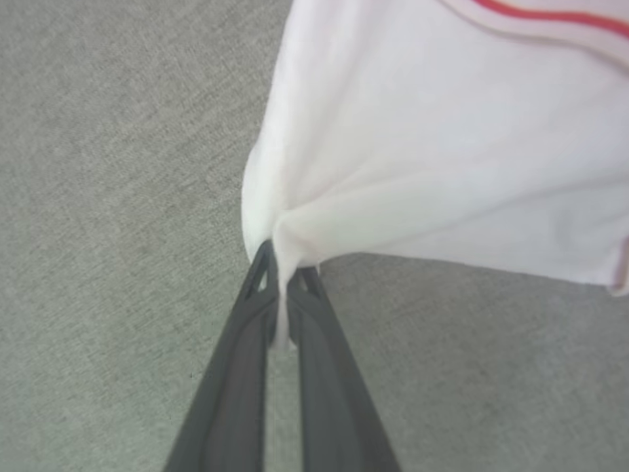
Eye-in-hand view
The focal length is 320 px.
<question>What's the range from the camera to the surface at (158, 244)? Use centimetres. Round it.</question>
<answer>Approximately 12 centimetres</answer>
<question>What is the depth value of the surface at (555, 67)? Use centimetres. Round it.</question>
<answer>Approximately 9 centimetres</answer>
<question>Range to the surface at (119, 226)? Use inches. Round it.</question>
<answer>Approximately 5 inches</answer>
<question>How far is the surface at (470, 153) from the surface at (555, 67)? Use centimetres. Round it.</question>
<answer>Approximately 3 centimetres</answer>
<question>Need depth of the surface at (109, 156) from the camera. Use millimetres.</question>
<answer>Approximately 117 millimetres</answer>
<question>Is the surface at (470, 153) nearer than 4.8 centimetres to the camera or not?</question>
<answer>No</answer>
